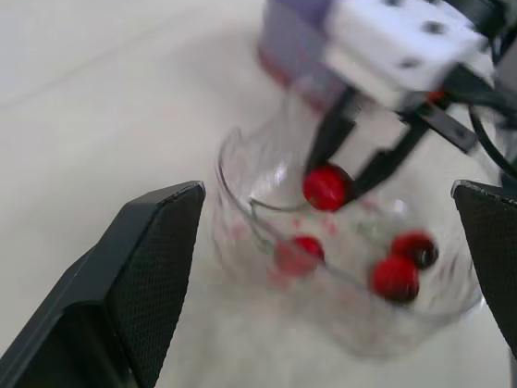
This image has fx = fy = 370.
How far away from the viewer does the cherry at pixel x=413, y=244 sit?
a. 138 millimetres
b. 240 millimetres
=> b
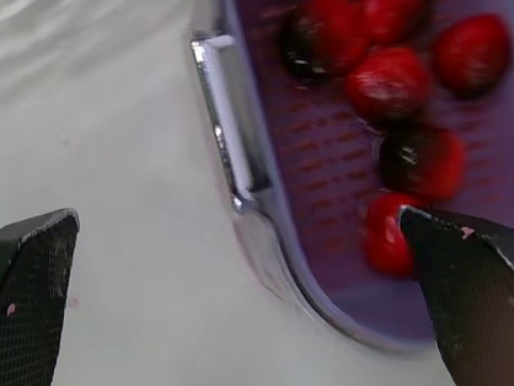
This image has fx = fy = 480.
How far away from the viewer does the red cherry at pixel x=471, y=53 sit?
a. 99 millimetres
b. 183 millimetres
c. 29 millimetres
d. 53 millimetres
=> b
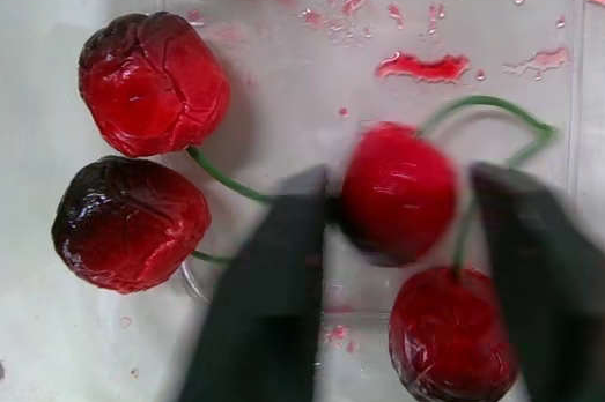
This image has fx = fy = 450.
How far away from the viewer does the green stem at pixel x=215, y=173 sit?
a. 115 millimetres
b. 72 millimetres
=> a
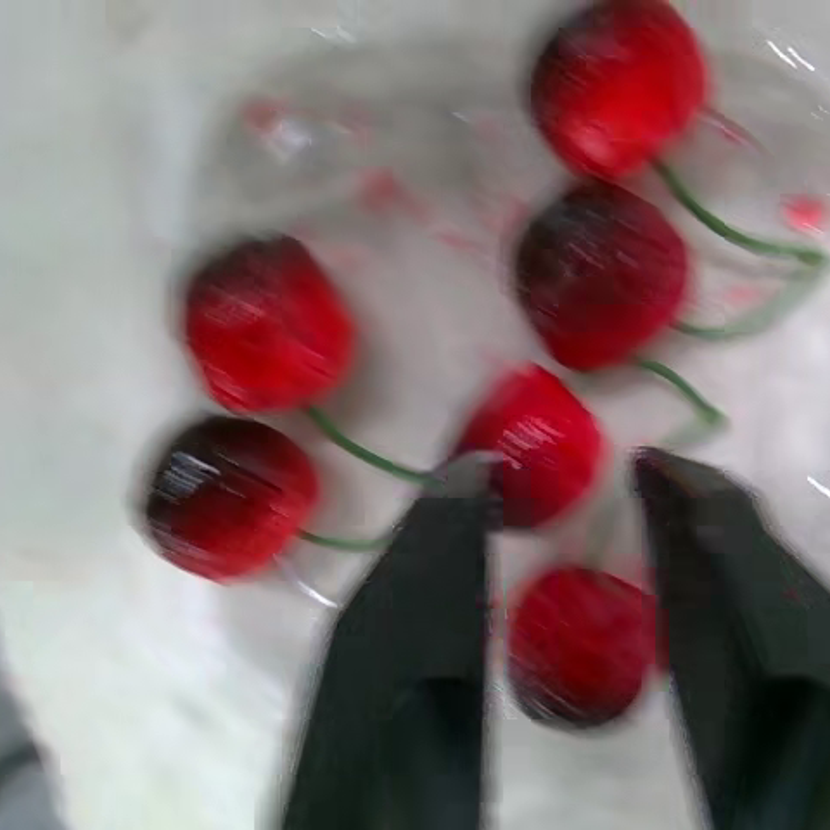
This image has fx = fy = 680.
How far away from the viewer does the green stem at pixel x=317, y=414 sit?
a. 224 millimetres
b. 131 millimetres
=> b
